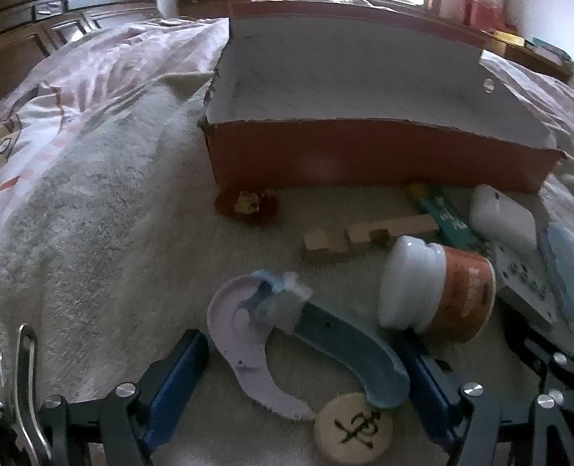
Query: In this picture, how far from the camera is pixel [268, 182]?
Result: It's roughly 16.4 cm from the lens.
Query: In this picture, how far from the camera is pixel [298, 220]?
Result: It's roughly 15.5 cm from the lens.
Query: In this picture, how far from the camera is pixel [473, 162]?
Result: It's roughly 15.2 cm from the lens.
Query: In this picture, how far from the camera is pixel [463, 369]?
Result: It's roughly 10.2 cm from the lens.
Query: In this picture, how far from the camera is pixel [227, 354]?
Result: It's roughly 10.7 cm from the lens.
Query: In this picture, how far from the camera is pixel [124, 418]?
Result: It's roughly 5.6 cm from the lens.
